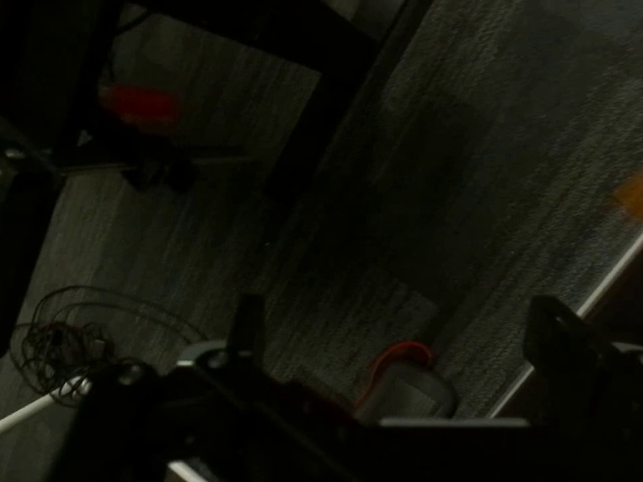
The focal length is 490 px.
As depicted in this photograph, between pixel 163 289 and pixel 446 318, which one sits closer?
pixel 446 318

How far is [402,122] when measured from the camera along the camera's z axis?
0.926 m

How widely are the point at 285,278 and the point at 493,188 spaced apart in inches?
18.33

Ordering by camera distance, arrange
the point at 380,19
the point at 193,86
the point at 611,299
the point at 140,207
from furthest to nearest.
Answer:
the point at 140,207, the point at 193,86, the point at 380,19, the point at 611,299

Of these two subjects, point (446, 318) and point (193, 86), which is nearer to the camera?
point (446, 318)

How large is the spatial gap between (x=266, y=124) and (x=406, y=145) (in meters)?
0.294

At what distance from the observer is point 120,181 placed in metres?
1.188

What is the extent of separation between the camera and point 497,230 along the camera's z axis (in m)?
0.909

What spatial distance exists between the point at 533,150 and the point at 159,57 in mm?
796

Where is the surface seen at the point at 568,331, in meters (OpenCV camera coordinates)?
(0.068, 0.025, 0.138)

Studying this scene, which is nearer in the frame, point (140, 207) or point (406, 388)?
point (406, 388)

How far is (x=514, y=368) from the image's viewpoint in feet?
3.123

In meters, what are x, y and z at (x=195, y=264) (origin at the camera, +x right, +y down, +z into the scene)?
(-0.299, 0.057, 1.156)

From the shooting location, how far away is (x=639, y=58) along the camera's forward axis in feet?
2.569

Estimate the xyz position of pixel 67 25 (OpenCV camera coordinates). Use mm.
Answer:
(-126, -108, 241)

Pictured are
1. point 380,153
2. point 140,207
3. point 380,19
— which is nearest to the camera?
point 380,19

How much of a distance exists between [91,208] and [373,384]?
2.697 feet

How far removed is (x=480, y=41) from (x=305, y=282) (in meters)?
0.571

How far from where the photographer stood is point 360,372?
106.6cm

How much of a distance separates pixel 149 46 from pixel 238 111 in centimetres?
26.7

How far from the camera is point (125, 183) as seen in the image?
3.885 feet

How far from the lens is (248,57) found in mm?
1003

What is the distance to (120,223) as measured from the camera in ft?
3.979
